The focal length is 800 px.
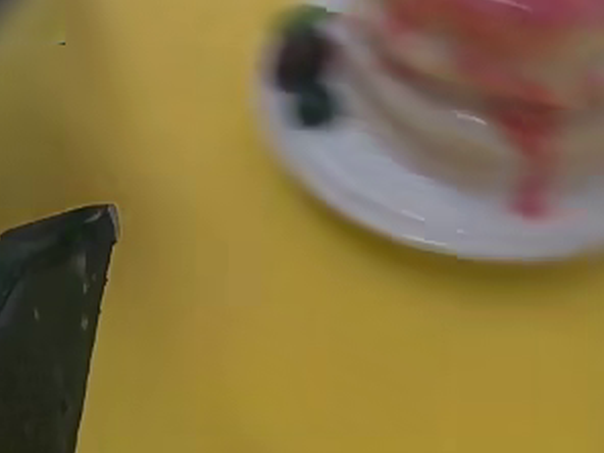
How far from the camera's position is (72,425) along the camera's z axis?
0.091m

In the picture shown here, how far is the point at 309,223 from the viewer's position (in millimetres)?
212

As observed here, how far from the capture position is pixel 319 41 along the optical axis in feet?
0.717

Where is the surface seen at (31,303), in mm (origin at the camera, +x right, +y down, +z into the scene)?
(-26, 7, 78)

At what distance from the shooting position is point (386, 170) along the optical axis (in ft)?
0.652

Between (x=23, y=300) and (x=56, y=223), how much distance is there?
20 mm

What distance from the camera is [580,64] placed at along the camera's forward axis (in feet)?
0.552

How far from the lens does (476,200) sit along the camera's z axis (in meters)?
0.192

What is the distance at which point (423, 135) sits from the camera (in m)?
0.192

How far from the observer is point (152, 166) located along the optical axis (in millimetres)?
222

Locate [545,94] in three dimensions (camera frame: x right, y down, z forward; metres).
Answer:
(0.053, -0.029, 0.173)

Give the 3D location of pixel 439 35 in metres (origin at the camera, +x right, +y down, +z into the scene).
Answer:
(0.030, -0.042, 0.174)

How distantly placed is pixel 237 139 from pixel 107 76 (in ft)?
0.157

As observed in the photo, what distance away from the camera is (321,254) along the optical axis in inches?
8.10
